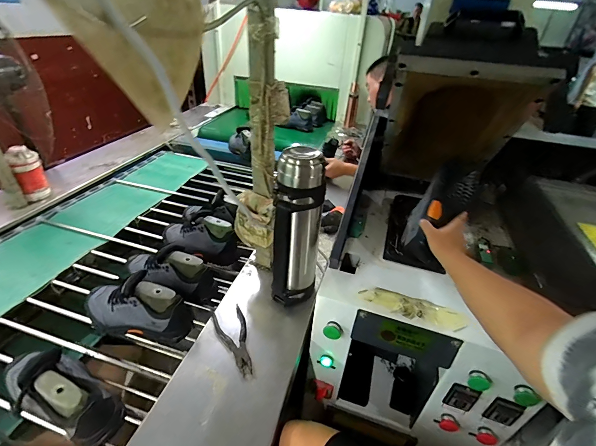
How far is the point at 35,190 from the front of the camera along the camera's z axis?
46.85 inches

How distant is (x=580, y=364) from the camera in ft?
1.003

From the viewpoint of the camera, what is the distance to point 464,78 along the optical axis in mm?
573

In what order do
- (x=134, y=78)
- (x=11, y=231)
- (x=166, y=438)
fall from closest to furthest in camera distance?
(x=134, y=78)
(x=166, y=438)
(x=11, y=231)

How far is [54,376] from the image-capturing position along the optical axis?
1.775 ft

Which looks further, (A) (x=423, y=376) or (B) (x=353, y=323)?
(A) (x=423, y=376)

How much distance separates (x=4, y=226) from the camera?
112.9cm

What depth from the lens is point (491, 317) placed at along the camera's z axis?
0.495 metres

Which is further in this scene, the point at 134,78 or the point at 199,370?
the point at 199,370

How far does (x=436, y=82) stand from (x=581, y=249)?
0.462 meters

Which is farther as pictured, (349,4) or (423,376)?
(349,4)

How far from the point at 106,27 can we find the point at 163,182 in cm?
138.3

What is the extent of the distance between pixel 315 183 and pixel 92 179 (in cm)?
128.0

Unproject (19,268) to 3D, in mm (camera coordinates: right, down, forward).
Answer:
(-862, 141, 948)

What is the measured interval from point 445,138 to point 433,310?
0.468m

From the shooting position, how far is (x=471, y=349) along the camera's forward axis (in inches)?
23.69

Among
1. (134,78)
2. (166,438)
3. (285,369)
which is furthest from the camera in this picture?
(285,369)

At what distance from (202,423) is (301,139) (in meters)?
1.953

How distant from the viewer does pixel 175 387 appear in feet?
2.036

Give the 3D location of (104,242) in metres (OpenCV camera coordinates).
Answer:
(-0.674, 0.069, 1.062)

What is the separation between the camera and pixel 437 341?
2.025 feet

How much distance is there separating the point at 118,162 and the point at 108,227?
21.08 inches

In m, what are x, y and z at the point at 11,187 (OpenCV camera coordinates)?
(-1.056, -0.129, 1.125)
